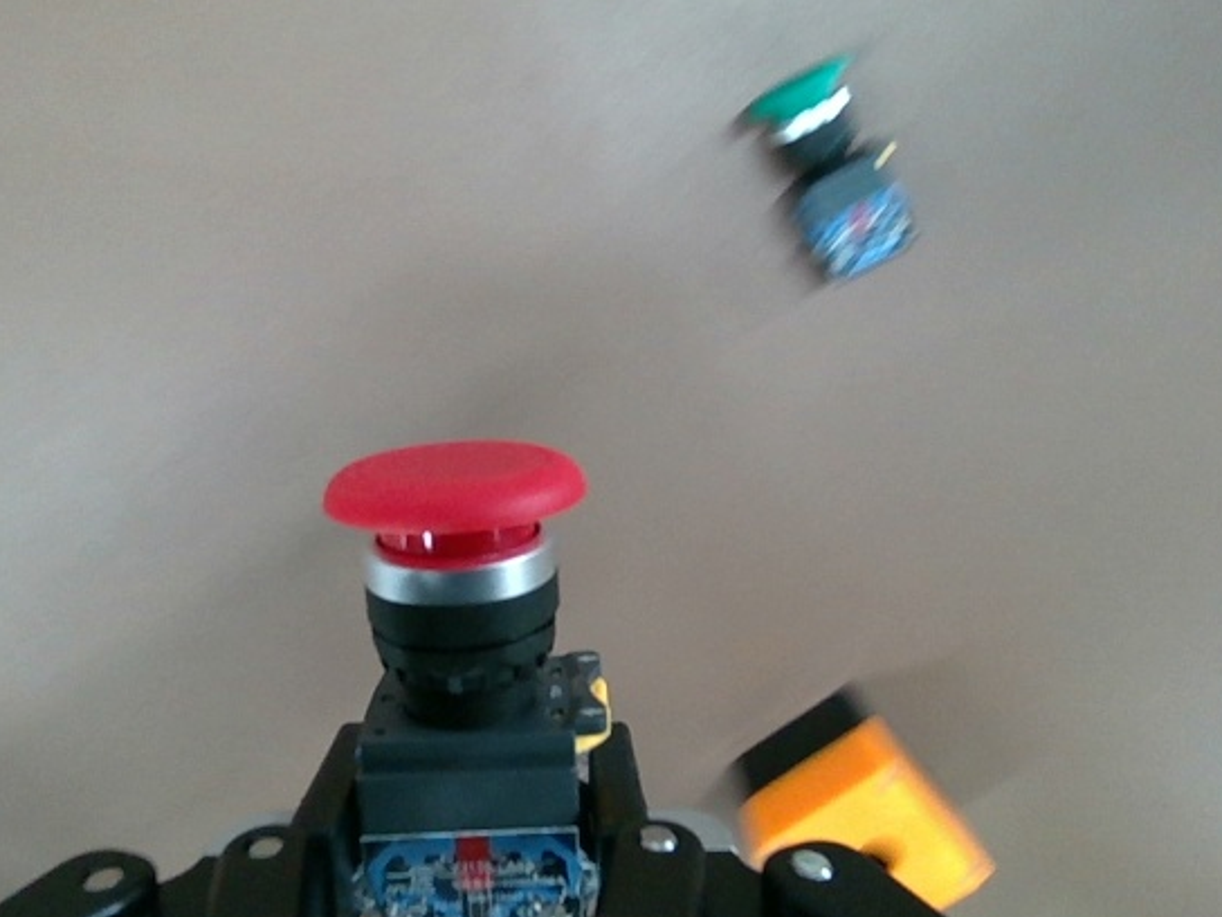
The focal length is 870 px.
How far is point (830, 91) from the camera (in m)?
0.324
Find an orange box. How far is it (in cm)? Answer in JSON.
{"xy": [861, 807], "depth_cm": 37.4}
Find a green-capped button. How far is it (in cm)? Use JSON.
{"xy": [827, 158], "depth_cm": 33.9}
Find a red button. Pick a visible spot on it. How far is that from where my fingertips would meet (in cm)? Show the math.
Where the fingertips would meet: at (482, 767), depth ≈ 16.4 cm
Red button: at (454, 491), depth ≈ 12.4 cm
Forward = object depth − fingertip depth = 12.4 − 16.4 = -4.0 cm
Right of the fingertips ≈ -0.1 cm
Down from the fingertips ≈ -5.4 cm
Distance = √(forward² + right² + down²) = √((-4.0)² + (-0.1)² + (-5.4)²) = 6.7 cm
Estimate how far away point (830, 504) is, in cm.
40.0
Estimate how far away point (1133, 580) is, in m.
0.405
